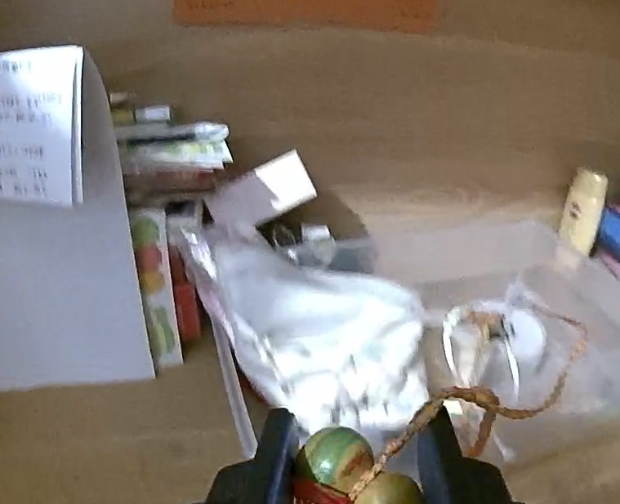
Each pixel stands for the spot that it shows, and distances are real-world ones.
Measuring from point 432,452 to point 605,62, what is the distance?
0.48 meters

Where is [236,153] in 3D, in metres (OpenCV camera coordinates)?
(-0.060, -0.079, 0.399)

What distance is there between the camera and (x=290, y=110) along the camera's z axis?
1.288 ft

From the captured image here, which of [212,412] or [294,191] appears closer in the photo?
[212,412]

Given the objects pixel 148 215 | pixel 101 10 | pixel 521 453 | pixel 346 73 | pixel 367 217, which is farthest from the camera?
pixel 367 217

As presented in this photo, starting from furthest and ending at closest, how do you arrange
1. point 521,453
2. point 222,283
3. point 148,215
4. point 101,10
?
point 101,10, point 148,215, point 521,453, point 222,283

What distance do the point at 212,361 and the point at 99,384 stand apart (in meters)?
0.08

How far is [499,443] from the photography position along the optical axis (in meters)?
0.23

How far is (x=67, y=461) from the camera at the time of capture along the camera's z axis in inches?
9.87

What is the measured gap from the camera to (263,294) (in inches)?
8.09

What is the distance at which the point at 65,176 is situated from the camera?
20.3 cm

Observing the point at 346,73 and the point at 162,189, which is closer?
the point at 162,189

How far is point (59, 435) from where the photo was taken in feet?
0.88

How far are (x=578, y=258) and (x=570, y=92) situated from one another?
206mm

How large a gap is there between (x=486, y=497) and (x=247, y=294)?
14.5cm

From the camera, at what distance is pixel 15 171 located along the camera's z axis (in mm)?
204

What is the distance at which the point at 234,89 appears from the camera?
37.5 cm

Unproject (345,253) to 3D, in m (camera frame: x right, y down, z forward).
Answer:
(0.024, 0.001, 0.337)

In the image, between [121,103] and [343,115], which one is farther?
[343,115]

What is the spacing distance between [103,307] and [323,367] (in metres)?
0.17

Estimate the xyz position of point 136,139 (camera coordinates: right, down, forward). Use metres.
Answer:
(-0.112, -0.073, 0.305)

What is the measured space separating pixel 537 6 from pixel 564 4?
1.31 inches

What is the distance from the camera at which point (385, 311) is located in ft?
0.66
